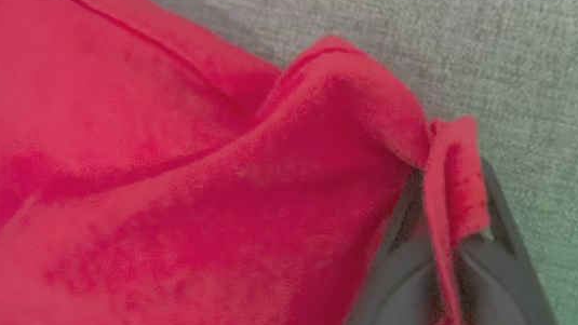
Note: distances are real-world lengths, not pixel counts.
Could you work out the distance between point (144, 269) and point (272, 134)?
0.037m
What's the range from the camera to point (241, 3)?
0.115m
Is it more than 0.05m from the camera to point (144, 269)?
yes
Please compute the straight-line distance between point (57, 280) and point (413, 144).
0.073m
